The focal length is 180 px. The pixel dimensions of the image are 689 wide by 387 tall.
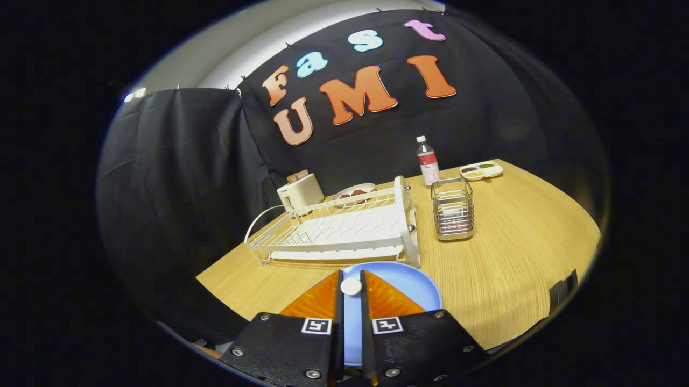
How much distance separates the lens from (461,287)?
177 mm

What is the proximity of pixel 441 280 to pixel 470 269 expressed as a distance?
0.164ft

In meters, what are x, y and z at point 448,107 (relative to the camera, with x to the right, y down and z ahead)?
(0.434, -0.471, 0.583)

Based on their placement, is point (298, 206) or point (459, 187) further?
point (298, 206)

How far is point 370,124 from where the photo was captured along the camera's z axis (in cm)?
76.7

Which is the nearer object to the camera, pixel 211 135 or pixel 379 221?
pixel 379 221

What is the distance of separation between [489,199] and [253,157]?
1.33 m

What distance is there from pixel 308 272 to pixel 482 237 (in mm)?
357

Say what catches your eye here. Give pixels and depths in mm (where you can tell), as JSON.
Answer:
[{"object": "white spoon", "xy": [351, 286]}, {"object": "blue plate", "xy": [411, 285]}, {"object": "dish rack", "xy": [334, 231], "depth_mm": 468}, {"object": "wire basket", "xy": [452, 215]}]

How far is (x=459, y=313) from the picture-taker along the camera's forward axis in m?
0.14

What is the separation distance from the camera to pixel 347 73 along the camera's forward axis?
2.156 feet

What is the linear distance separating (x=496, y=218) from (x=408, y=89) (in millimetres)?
704

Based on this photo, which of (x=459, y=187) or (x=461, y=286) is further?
(x=459, y=187)

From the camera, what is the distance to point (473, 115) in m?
0.55

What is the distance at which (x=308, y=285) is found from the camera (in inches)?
11.68

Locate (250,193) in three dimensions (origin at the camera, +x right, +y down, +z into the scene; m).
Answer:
(-0.697, -0.056, 1.094)

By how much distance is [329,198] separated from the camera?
906 mm

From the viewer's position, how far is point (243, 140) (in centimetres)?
103.5
